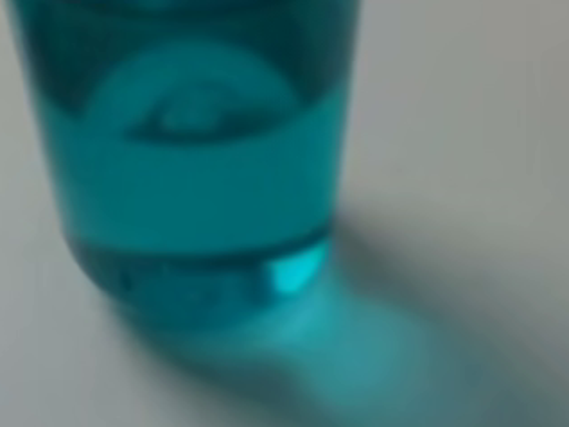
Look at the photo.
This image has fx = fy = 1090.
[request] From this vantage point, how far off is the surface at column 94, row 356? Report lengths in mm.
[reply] Depth: 244 mm.
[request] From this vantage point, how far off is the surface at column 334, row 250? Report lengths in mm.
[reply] Depth: 263 mm.
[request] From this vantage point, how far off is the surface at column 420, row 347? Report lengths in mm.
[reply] Depth: 250 mm.
